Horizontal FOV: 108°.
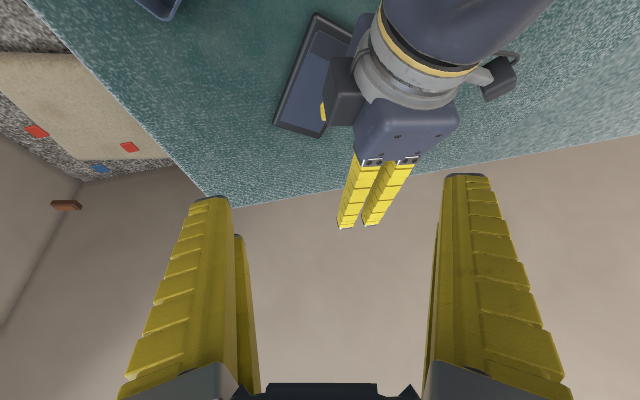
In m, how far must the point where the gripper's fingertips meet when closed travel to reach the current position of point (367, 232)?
0.912

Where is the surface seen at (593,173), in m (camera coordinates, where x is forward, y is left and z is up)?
(1.054, -1.229, 0.119)

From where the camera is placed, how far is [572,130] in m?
0.538

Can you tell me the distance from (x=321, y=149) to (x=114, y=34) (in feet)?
1.085

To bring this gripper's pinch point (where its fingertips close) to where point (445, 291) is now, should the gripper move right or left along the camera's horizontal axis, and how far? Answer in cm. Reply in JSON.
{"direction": "right", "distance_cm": 2.8}

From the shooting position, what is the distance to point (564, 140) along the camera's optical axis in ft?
1.852

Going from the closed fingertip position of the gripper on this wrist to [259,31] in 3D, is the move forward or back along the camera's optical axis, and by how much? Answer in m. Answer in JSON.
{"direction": "forward", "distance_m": 0.149}

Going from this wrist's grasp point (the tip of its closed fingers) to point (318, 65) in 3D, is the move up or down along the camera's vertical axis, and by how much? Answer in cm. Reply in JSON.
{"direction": "up", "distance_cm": 19.6}

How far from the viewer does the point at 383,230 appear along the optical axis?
1022mm

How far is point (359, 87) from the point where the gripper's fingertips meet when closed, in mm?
82

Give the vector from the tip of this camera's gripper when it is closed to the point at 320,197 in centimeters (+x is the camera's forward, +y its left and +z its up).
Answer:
(100.8, 0.6, 2.1)

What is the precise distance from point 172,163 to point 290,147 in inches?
48.97

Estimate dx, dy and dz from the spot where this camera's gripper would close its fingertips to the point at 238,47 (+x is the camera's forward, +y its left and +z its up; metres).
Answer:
(0.160, 0.115, 0.208)

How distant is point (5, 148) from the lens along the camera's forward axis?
3.613 feet

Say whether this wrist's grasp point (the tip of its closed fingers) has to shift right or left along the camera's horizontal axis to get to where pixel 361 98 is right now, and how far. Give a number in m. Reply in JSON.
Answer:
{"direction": "right", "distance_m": 0.018}

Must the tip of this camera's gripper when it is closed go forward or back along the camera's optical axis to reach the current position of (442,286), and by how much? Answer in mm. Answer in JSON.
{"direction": "back", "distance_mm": 78}

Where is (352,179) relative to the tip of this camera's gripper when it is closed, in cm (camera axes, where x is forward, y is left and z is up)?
(5.7, -2.0, 2.7)

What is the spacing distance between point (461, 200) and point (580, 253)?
121.9 centimetres

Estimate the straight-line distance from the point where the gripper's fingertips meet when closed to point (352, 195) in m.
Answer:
0.067

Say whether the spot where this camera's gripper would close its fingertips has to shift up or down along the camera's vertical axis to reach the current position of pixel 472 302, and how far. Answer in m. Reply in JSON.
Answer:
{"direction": "down", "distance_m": 0.018}
